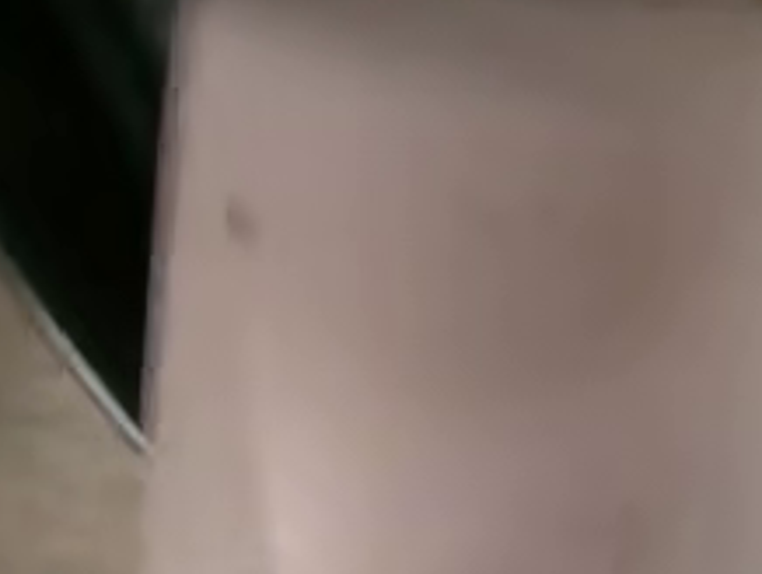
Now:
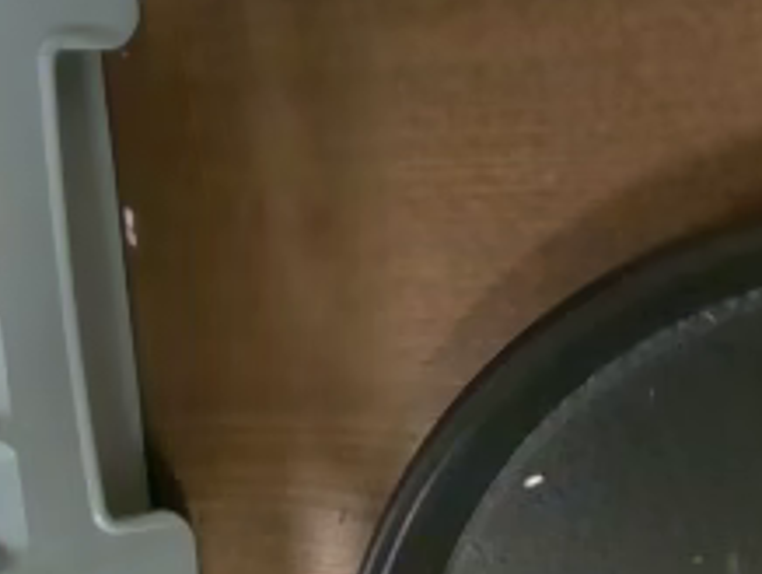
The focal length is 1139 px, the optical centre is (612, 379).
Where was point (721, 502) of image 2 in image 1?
out of view
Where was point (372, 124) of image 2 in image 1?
out of view
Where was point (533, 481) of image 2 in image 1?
out of view
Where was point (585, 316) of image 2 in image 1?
out of view
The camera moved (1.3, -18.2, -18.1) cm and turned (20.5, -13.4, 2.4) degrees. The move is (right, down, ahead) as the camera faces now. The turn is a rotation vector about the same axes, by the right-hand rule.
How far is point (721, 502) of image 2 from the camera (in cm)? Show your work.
Match in image 1: out of view, so can't triangulate
Estimated depth: about 28.4 cm
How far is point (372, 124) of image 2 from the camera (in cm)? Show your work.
Match in image 1: out of view, so can't triangulate
Estimated depth: about 32.3 cm
